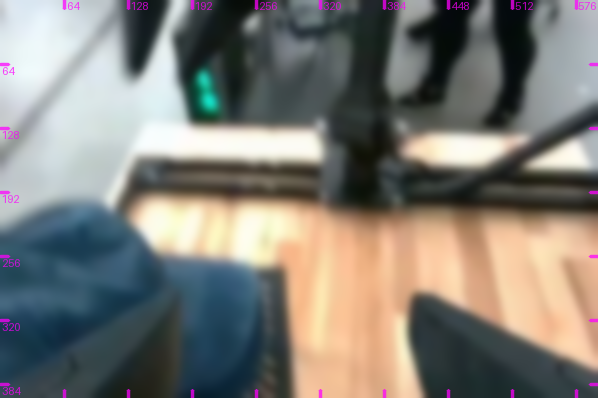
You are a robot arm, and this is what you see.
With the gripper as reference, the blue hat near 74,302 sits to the left.
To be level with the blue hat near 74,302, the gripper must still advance twenty-two centimetres.
